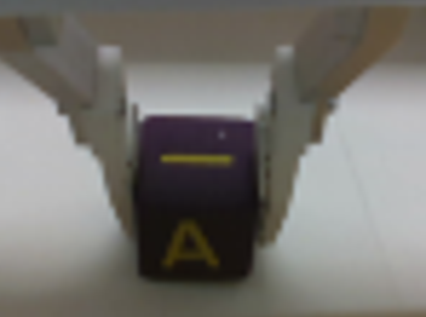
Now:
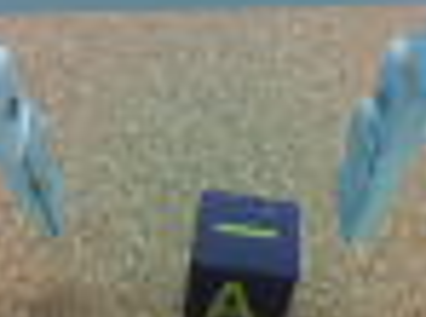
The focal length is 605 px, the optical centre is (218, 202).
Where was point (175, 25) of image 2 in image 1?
out of view
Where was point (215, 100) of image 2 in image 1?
out of view
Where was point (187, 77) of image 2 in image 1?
out of view
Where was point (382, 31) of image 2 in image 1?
out of view
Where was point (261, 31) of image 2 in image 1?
out of view
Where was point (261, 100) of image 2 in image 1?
out of view
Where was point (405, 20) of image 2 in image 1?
out of view
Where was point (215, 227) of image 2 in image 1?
moved
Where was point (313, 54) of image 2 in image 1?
out of view
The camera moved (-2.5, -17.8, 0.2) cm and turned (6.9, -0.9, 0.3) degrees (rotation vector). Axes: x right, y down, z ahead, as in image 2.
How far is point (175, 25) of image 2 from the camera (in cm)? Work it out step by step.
In image 1: out of view, so can't triangulate
Estimated depth ≈ 37.8 cm
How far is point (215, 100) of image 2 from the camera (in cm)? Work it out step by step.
In image 1: out of view, so can't triangulate
Estimated depth ≈ 32.5 cm
